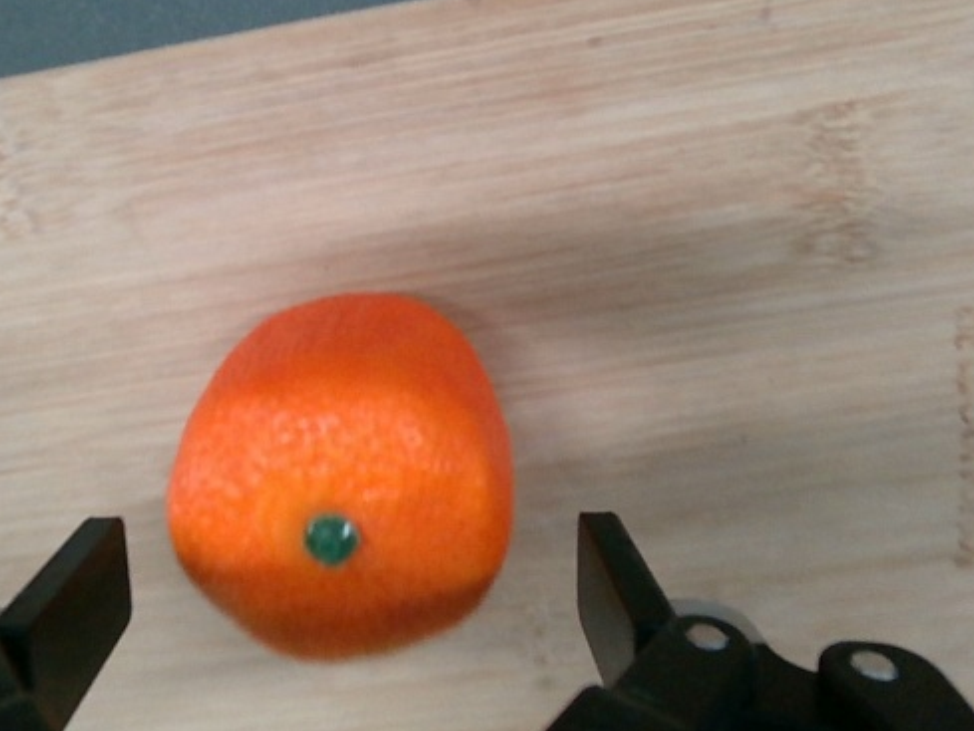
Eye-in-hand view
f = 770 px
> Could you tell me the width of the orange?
2.5 inches.
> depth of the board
6.7 inches.
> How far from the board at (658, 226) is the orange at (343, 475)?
3.5 inches.
